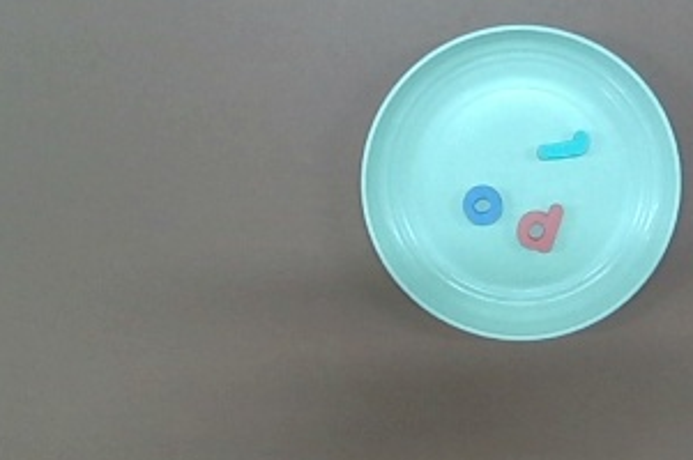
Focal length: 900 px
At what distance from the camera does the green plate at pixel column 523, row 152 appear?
The estimated depth of the green plate at pixel column 523, row 152 from the camera is 0.572 m.
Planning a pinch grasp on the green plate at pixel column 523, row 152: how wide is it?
The physical width of the green plate at pixel column 523, row 152 comes out to 0.197 m.
